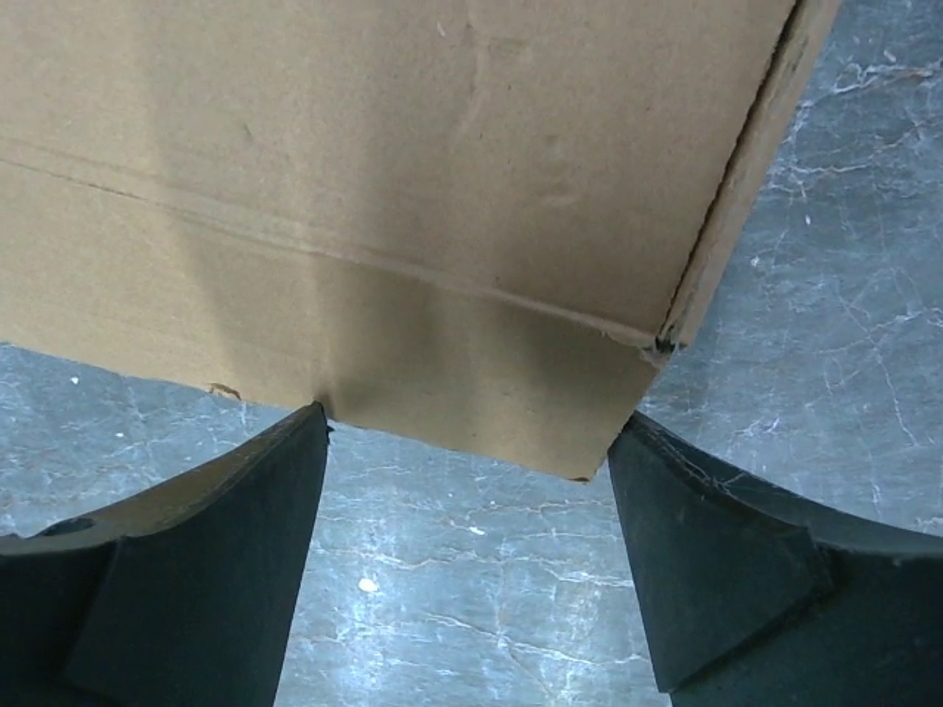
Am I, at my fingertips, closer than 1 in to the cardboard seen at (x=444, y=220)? no
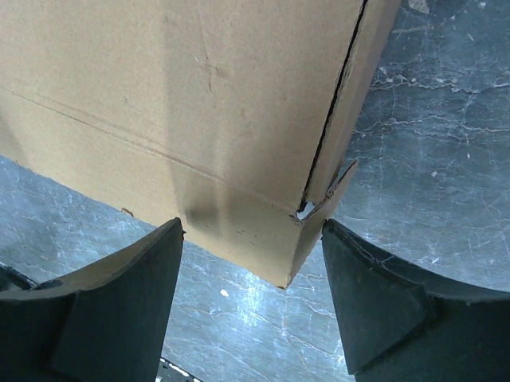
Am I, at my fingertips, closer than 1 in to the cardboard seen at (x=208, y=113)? no
